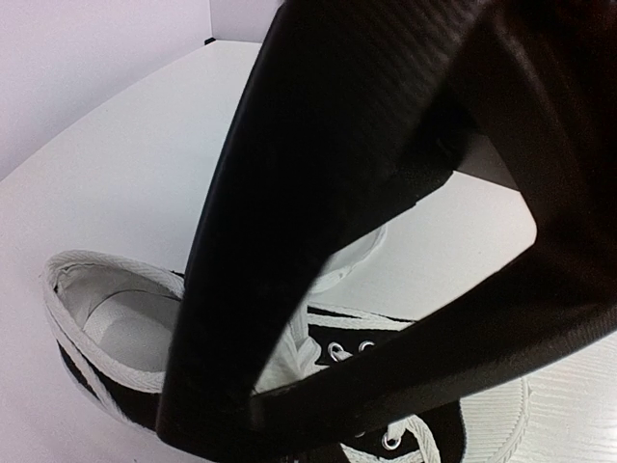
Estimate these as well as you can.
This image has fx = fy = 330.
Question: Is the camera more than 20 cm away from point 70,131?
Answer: yes

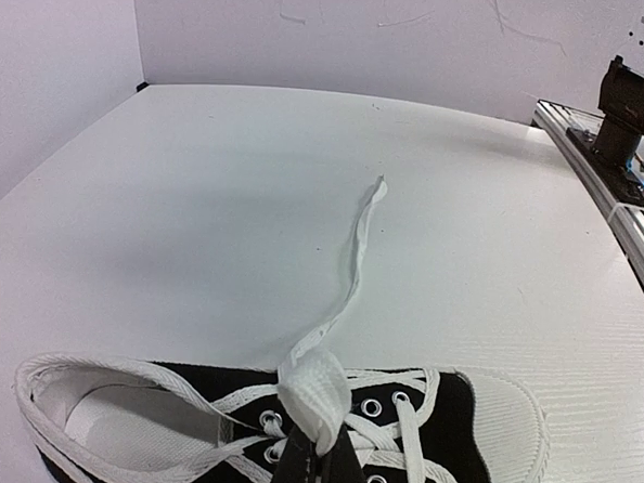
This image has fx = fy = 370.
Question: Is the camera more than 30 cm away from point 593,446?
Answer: no

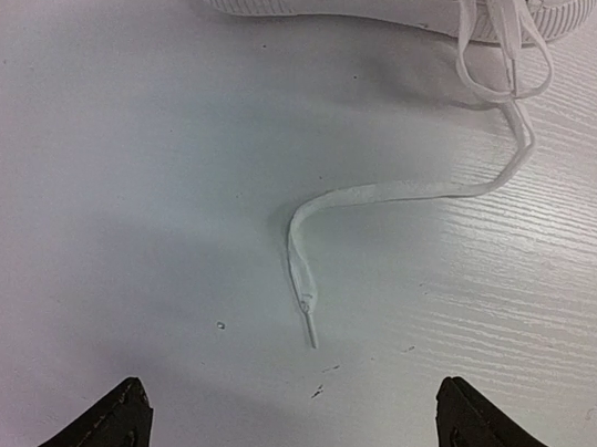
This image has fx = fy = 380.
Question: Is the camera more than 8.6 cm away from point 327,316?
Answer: yes

